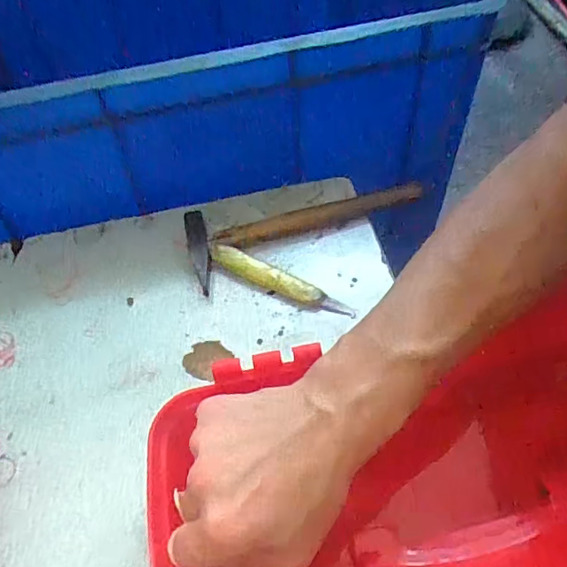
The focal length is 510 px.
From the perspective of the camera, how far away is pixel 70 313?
448mm

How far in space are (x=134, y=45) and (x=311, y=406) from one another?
0.419 meters

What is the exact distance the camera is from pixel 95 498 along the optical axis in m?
0.349

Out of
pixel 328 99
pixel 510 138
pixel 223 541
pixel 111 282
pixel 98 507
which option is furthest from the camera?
pixel 510 138

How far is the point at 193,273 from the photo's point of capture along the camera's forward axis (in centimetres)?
45.7

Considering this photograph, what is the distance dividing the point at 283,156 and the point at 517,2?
28.9 cm

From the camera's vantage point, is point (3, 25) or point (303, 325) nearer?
point (303, 325)

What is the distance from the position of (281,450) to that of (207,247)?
0.253 m

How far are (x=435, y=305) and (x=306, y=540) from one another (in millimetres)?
138

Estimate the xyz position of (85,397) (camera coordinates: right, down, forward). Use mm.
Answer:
(-155, 89, 397)

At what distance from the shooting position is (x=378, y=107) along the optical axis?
22.76 inches

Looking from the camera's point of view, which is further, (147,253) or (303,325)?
(147,253)

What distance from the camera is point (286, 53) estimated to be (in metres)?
0.439

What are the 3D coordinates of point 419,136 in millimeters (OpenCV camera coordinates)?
(177, -191, 659)

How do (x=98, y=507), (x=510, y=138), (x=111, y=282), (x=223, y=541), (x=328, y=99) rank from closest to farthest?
(x=223, y=541) < (x=98, y=507) < (x=111, y=282) < (x=328, y=99) < (x=510, y=138)

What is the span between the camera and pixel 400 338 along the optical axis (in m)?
0.271

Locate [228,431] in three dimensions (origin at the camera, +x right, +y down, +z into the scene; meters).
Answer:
(-0.028, 0.076, 0.262)

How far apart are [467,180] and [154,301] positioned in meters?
0.415

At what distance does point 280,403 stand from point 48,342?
255mm

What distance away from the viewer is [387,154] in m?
0.678

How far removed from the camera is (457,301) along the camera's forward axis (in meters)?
0.274

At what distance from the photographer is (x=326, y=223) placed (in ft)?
1.573

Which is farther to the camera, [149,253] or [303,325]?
[149,253]
